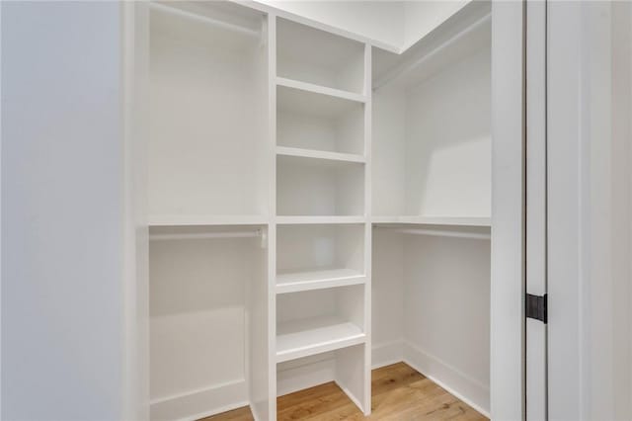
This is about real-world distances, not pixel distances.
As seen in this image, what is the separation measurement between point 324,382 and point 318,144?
1.36 meters

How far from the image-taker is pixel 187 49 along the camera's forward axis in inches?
49.7

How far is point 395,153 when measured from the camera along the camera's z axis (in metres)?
1.77

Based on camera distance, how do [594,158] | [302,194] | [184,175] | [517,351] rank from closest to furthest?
[594,158]
[517,351]
[184,175]
[302,194]

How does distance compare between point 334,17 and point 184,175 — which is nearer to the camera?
point 184,175

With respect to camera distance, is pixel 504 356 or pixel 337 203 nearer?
pixel 504 356

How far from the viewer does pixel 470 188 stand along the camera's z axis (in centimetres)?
139

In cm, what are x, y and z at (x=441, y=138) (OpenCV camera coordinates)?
(74, -42, 154)

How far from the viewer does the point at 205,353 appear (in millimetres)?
1302

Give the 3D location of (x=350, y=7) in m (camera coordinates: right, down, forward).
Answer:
(0.20, -1.22, 1.58)

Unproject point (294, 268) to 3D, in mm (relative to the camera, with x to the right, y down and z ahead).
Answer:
(-117, 318, 1452)

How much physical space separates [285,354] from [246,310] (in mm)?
354

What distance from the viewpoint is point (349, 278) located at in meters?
1.25

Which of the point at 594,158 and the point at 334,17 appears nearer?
the point at 594,158

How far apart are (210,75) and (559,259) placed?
149cm

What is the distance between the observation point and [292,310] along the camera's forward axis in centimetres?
145

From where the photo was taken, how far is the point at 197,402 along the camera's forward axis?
1.27 meters

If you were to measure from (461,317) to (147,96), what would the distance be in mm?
1648

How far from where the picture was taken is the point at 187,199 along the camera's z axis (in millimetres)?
1262

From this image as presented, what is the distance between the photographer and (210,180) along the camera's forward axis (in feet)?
4.28

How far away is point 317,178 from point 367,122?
1.37ft

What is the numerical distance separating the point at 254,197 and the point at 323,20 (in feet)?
3.57

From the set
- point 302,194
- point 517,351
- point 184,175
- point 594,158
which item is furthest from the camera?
point 302,194
